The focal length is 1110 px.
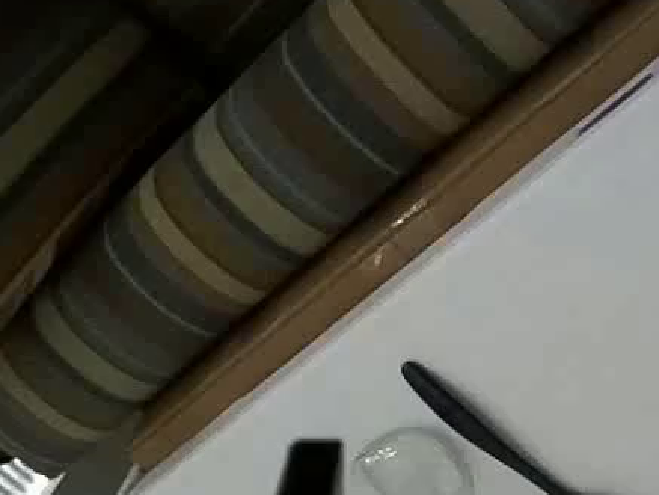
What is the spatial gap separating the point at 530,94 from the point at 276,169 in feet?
0.587

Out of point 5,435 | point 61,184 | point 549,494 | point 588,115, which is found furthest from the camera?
point 5,435

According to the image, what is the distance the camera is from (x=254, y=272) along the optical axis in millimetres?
811

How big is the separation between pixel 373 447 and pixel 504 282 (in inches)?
6.76

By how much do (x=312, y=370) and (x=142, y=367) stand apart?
0.162 m

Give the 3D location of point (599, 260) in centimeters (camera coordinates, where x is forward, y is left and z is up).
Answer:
(69.2, -17.2, -0.8)

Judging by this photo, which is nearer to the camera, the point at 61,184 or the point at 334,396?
the point at 334,396

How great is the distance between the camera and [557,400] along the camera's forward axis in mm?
749

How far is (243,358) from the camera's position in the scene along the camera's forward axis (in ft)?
2.722

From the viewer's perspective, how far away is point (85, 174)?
0.859 metres

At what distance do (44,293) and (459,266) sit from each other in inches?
13.98

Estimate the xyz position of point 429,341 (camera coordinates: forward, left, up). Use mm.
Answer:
(750, -68, -64)

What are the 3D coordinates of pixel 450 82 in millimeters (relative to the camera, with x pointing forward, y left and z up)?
(735, -80, 107)

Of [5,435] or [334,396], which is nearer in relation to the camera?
[334,396]

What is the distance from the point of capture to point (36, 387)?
905 millimetres

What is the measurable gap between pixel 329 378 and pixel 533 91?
0.243 meters

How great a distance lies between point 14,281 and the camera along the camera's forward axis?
0.832 meters

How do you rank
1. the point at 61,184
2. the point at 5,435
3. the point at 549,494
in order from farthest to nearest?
the point at 5,435
the point at 61,184
the point at 549,494

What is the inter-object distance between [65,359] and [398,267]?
0.965 ft

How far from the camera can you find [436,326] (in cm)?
74.4

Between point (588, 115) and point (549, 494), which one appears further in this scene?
point (549, 494)

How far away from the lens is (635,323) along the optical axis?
2.319ft

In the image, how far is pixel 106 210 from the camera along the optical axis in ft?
2.916
